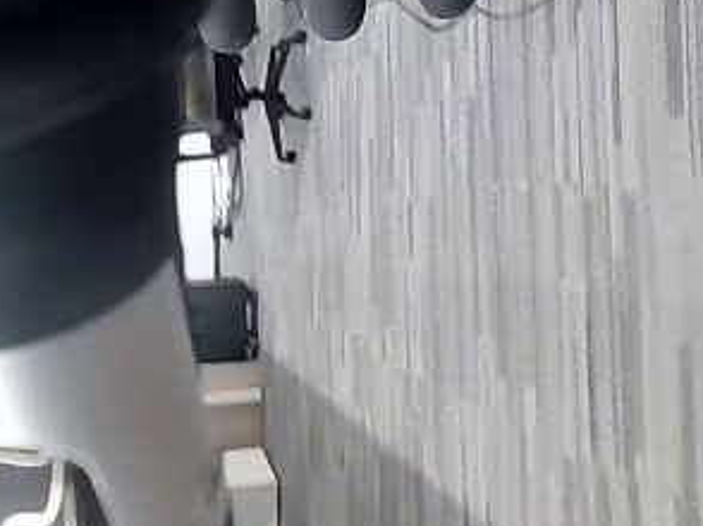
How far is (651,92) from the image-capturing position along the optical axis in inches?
43.15

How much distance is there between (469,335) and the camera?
66.54 inches

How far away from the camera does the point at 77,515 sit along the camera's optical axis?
76 mm

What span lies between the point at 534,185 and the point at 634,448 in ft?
1.577

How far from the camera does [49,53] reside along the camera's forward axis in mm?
57

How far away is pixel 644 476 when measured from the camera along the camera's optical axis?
1195 mm

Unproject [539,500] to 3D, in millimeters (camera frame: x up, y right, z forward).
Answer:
(-447, 348, 1477)

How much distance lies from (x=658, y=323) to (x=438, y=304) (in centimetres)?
73.8

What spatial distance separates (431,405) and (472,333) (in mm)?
323

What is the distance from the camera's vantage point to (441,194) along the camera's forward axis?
1.767 m

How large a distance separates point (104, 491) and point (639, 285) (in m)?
1.175

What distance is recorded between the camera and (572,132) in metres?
1.281

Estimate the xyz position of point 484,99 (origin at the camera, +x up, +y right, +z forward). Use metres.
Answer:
(0.349, 0.274, 1.552)

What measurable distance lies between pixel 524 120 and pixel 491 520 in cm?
86.5

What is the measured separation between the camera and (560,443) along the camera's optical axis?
1.398 metres

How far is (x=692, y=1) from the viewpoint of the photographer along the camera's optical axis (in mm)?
1009

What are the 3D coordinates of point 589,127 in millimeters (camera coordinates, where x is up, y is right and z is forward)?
(226, 386, 1237)

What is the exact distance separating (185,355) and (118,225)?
0.060 ft
